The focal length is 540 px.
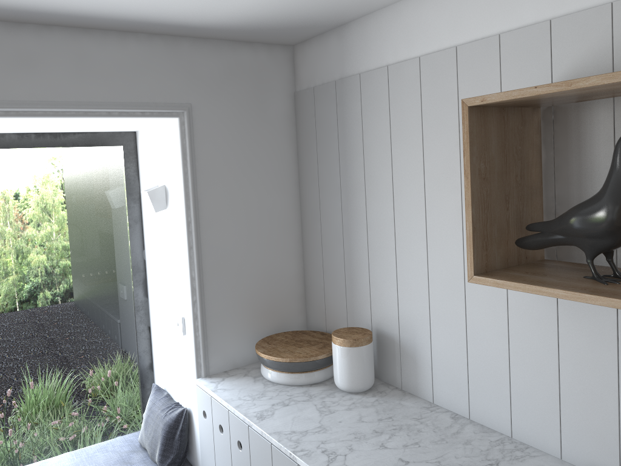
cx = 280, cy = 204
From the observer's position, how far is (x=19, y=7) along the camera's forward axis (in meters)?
1.69

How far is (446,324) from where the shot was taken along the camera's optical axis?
5.86 feet

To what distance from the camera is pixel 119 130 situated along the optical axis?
253 cm

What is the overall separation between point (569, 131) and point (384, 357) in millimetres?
1089

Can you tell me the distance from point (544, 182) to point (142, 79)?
1.46 metres

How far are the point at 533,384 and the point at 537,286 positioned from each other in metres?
0.51

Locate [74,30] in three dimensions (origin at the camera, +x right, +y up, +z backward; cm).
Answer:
(-75, 63, -194)

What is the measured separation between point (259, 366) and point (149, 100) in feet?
3.97

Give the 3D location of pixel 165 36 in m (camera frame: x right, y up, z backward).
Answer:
(-0.45, 0.67, -2.12)

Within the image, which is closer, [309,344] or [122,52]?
[122,52]

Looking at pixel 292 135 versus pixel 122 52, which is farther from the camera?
pixel 292 135

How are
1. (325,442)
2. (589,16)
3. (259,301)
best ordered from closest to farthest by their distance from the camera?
(589,16)
(325,442)
(259,301)

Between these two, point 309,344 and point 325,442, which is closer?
point 325,442

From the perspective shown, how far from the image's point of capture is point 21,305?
2.41m

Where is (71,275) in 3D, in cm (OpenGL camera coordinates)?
(-98, -33, -252)

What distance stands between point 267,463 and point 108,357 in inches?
47.1

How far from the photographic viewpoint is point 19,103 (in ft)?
6.06

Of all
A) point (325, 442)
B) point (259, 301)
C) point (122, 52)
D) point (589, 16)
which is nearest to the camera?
point (589, 16)

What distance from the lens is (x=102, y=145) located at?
2575 mm

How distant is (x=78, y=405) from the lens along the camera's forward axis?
101 inches

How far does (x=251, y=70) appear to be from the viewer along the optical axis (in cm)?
233

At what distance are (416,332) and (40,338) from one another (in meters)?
1.68

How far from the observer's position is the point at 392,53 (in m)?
1.91
